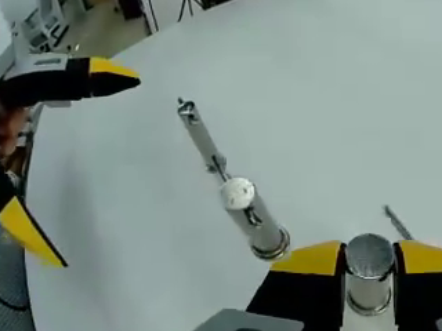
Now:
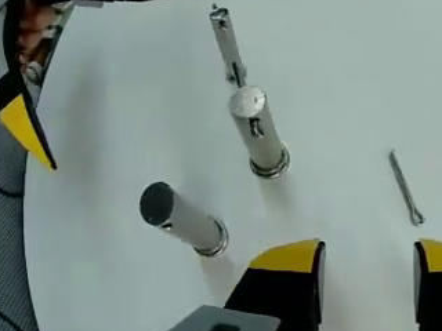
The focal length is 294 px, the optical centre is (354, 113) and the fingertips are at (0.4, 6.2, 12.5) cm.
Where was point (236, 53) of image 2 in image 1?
[212, 144]
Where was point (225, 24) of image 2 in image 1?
[195, 117]
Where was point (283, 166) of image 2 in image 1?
[286, 245]
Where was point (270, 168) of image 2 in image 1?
[273, 250]
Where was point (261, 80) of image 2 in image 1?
[242, 165]
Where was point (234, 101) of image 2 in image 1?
[223, 195]
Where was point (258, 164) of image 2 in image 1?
[261, 248]
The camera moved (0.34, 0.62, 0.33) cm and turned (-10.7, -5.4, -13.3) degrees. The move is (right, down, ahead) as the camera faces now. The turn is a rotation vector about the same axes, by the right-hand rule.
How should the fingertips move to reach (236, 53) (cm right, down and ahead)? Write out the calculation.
Same point in image 1: (212, 144)
Lens distortion: too large to triangulate
Estimated depth ≈ 20.0 cm
Right of the camera ≈ -8.6 cm
Down from the camera ≈ -4.5 cm
From the fingertips = (right, down, depth) - fingertips = (-8.6, -4.5, 20.0) - (0.4, 6.2, 12.5) = (-9.0, -10.7, 7.5) cm
Between the fingers? no
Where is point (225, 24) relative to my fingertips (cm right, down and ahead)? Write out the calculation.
Same point in image 1: (195, 117)
Lens distortion: too large to triangulate
Estimated depth ≈ 17.5 cm
Right of the camera ≈ -8.5 cm
Down from the camera ≈ -6.0 cm
From the fingertips = (right, down, depth) - fingertips = (-8.5, -6.0, 17.5) - (0.4, 6.2, 12.5) = (-8.9, -12.2, 5.0) cm
Between the fingers? no
